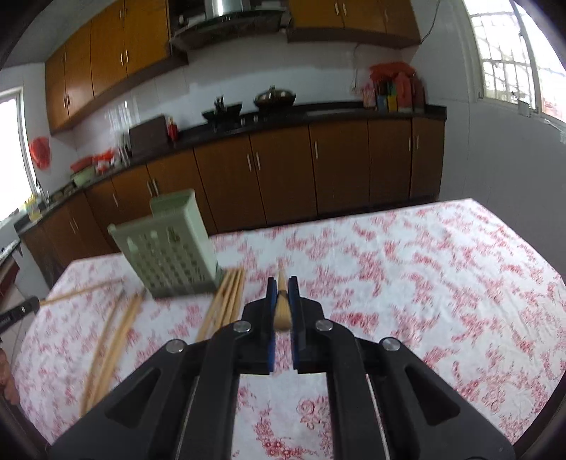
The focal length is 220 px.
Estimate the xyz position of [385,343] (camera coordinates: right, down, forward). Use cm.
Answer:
(3.9, 4.2, 6.7)

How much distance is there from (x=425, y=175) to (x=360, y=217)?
1.504 metres

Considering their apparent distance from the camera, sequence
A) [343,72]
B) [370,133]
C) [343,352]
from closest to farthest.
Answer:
[343,352]
[370,133]
[343,72]

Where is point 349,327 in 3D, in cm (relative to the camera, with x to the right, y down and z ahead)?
(7.9, 11.3, 23.0)

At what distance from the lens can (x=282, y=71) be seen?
1.489 metres

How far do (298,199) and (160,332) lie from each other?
53.39 inches

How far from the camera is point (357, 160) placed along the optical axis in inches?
54.86

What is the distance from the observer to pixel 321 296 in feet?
0.920

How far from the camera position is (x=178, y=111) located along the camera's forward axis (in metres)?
1.574

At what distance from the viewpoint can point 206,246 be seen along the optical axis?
0.295 metres

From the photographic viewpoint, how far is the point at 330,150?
53.00 inches

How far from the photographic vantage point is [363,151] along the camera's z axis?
1355mm

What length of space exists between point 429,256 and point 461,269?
0.063 metres

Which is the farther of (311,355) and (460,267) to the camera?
(460,267)

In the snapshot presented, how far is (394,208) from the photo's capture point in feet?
5.364

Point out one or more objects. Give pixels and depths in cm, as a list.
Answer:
- holder [170,248]: 26.0 cm

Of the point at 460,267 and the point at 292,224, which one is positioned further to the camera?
the point at 292,224

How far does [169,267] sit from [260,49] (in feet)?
6.337
